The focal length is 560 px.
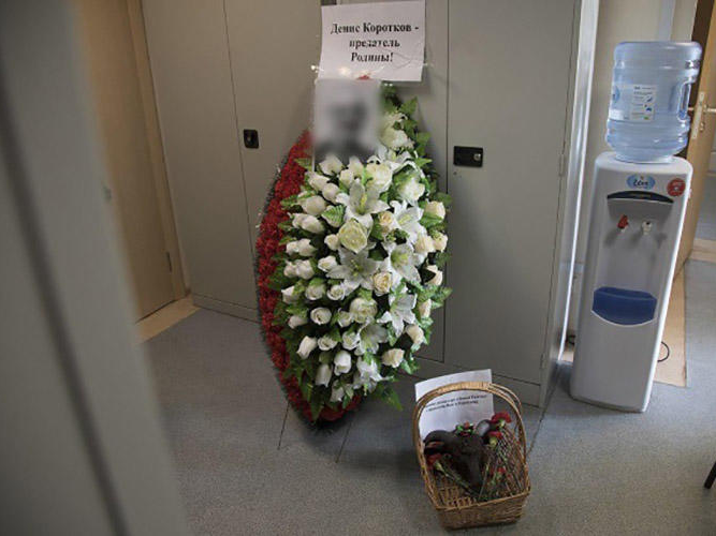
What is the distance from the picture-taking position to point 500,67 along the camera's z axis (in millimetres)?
2199

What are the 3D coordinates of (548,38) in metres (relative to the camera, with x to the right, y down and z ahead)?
(0.72, -0.87, 2.07)

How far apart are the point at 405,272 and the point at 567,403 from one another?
1201 mm

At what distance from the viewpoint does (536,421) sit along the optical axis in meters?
2.50

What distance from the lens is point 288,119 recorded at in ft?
9.45

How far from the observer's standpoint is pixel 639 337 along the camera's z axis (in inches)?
94.2

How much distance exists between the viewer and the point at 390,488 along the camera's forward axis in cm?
216

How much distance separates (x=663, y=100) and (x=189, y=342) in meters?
2.81

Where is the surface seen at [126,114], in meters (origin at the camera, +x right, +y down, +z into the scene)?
(-1.33, -0.88, 3.23)

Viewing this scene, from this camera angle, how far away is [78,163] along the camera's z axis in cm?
26

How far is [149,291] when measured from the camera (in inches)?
142

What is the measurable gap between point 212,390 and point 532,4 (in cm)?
226

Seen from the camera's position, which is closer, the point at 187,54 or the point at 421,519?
the point at 421,519

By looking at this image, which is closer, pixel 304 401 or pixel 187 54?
pixel 304 401

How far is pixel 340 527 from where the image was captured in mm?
1988

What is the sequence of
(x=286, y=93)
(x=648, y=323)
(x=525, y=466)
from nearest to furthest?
(x=525, y=466)
(x=648, y=323)
(x=286, y=93)

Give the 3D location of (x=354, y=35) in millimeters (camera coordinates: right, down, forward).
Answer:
(-13, -1009, 2414)

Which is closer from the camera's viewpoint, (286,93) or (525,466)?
(525,466)

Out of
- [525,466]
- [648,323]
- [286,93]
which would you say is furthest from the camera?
[286,93]

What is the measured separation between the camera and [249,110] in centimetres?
300

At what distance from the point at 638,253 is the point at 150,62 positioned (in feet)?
9.21

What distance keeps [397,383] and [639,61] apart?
188cm

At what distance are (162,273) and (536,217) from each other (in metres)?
2.45
